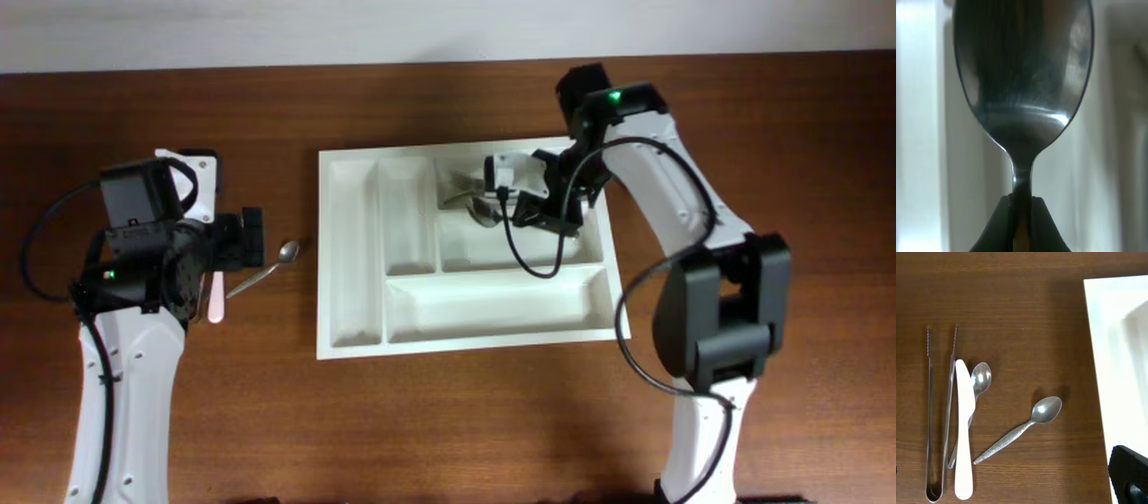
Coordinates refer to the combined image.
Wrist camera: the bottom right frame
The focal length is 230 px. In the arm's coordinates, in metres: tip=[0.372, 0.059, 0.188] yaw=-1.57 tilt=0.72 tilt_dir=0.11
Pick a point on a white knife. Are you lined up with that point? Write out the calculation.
White knife: pixel (962, 435)
Spot straight below the gripper: (1017, 445)
Gap right in the image ≈ -0.070 m
Gap up in the image ≈ 0.012 m
Image right, in the arm's axes = (cos(yaw), sin(yaw)) = (cos(-1.57), sin(-1.57)) = (0.001, -1.000)
Image up, in the arm's axes = (-sin(yaw), cos(yaw)) = (1.000, 0.001)
Move = gap right × image right + gap up × image up = -0.070 × (0.001, -1.000) + 0.012 × (1.000, 0.001) = (0.012, 0.070) m
New position = tip + move = (0.372, 0.059) + (0.012, 0.070) = (0.384, 0.129) m
Length of the move = √(0.012² + 0.070²) = 0.071 m
Lined up (within 0.02 m)? 0.071 ≥ 0.02, so no
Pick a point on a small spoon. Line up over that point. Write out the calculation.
Small spoon: pixel (1020, 429)
Spot straight below the gripper: (1017, 445)
Gap right in the image ≈ 0.004 m
Gap up in the image ≈ 0.020 m
Image right, in the arm's axes = (cos(yaw), sin(yaw)) = (cos(-1.57), sin(-1.57)) = (0.001, -1.000)
Image up, in the arm's axes = (-sin(yaw), cos(yaw)) = (1.000, 0.001)
Move = gap right × image right + gap up × image up = 0.004 × (0.001, -1.000) + 0.020 × (1.000, 0.001) = (0.020, -0.004) m
New position = tip + move = (0.372, 0.059) + (0.020, -0.004) = (0.392, 0.055) m
Length of the move = √(0.020² + (-0.004)²) = 0.02040 m
Already lined up (within 0.02 m)? 0.02040 ≥ 0.02, so no
